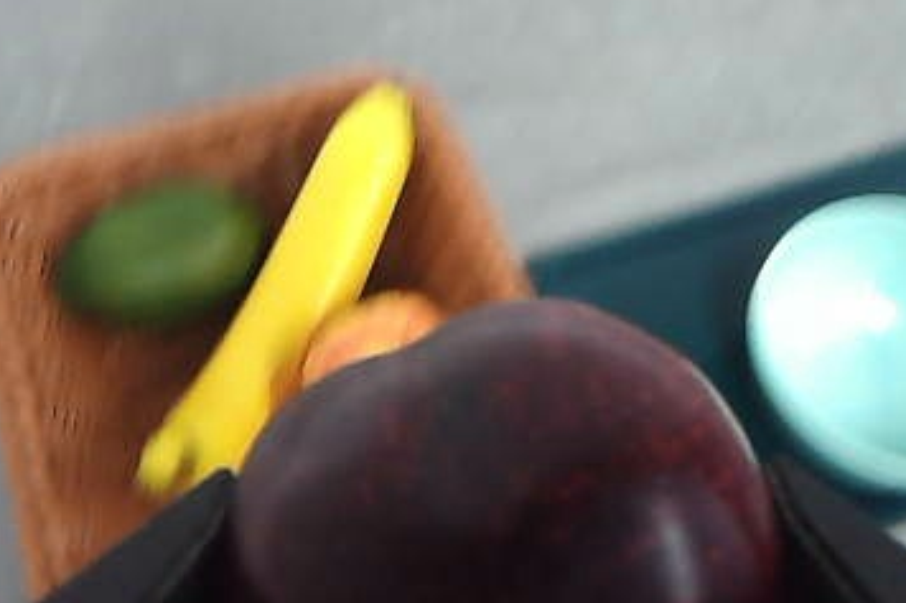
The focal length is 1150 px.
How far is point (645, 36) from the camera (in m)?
0.609
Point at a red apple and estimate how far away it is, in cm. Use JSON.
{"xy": [502, 563], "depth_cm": 9.7}
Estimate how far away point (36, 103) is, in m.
0.560
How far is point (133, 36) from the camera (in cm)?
58.6
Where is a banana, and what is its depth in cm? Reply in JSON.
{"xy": [327, 245], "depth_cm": 45.3}
